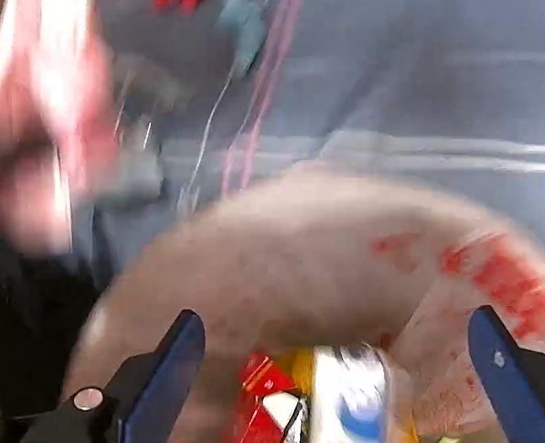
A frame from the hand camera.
(1) Please compare the red-printed bag at x=507, y=286 and the blue striped bedspread at x=480, y=92 and say which is nearer to the camera.
Solution: The red-printed bag.
(2) Calculate the distance from the red-printed bag at x=507, y=286 to the blue striped bedspread at x=480, y=92. Measure in millimetres. A rough figure will do.
Solution: 157 mm.
(3) What's the camera depth reading for the point at x=542, y=311, in millimetres? A rough figure will do.
Solution: 143 mm.
(4) Tell me the distance from the viewpoint to the point at x=537, y=70. Measure in millimetres. A rough figure will do.
Solution: 247 mm.
(5) In this picture, how far from the camera is the point at x=60, y=354, in millimetres? A rough figure will do.
Solution: 273 mm.
(6) the depth at the point at x=407, y=281, in millimetres? A rough figure will do.
Solution: 224 mm.
(7) Which of the point at x=485, y=160 and the point at x=267, y=92 is at the greater distance from the camera?
Solution: The point at x=267, y=92.
(8) the depth at the point at x=386, y=225, in millimetres? A rough figure will do.
Solution: 197 mm.
